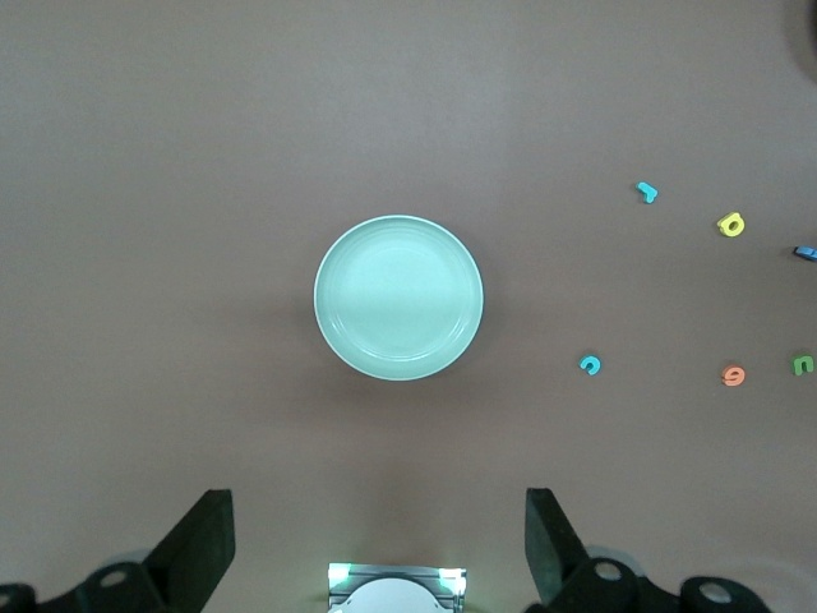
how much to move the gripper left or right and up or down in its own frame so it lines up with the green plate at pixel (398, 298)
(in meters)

Move the gripper 0.007 meters to the left and 0.041 meters up.

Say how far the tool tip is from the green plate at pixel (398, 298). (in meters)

0.440 meters, roughly.

